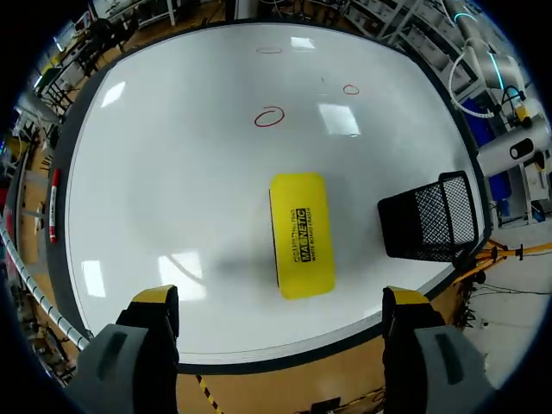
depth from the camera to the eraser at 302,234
Around 15.2 centimetres.
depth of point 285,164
Around 18.9 centimetres.
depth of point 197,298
Around 15.5 centimetres.
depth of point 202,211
Around 17.0 centimetres.
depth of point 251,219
Around 17.5 centimetres.
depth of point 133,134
Around 16.9 centimetres.
